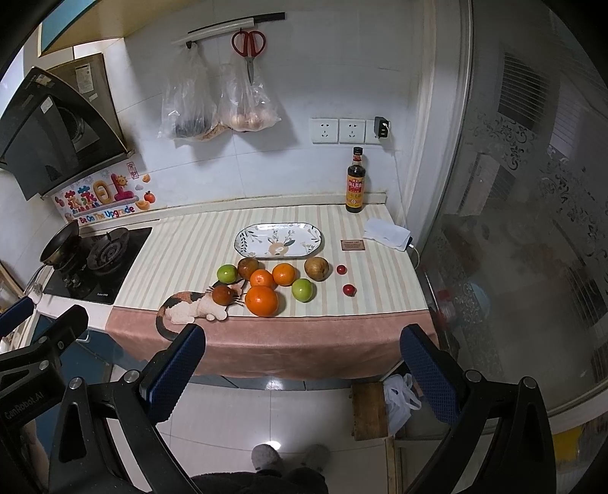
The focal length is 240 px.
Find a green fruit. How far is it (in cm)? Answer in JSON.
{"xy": [303, 287], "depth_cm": 58.9}
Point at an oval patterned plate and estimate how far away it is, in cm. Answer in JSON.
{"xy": [265, 241], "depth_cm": 76.3}
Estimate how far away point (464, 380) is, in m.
0.062
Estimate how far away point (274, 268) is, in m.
0.640
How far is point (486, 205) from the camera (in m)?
0.459
